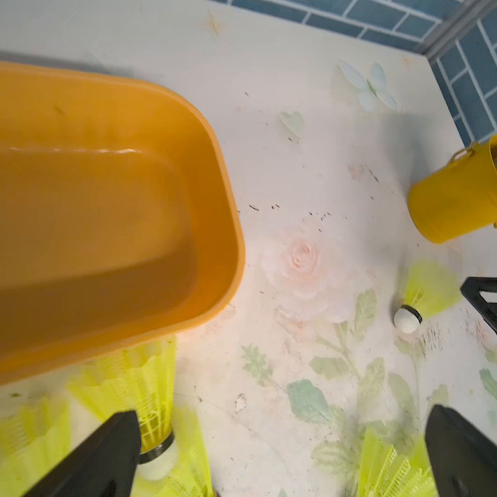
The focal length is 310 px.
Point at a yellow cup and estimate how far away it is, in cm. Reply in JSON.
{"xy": [458, 200], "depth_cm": 38.7}
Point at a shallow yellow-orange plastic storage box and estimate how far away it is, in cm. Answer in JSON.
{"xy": [45, 235], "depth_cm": 22.2}
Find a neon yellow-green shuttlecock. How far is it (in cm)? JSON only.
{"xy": [4, 458], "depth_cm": 18.0}
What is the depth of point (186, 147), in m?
0.27
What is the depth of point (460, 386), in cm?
38.7
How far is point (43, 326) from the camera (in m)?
0.21
